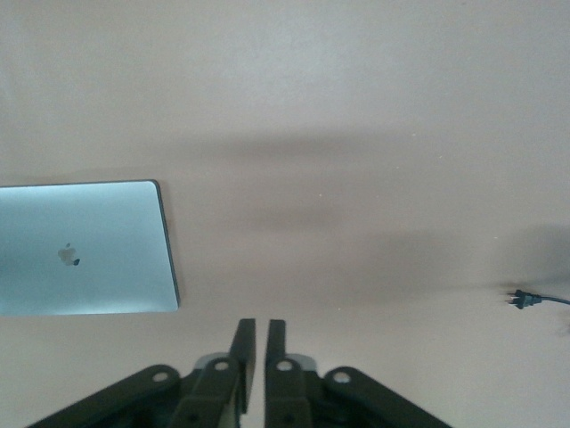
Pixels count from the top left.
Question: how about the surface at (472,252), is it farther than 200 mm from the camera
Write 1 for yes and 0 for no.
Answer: 1

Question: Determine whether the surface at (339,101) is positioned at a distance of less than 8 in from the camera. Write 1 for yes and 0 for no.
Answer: 0

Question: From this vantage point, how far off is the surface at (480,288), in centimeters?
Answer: Maybe 53.4 cm.

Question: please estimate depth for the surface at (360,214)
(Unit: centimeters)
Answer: I'd estimate 49.6 cm.

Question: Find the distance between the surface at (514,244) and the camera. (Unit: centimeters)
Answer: That's 50.8 cm.

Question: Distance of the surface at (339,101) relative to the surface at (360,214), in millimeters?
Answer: Looks like 159 mm.

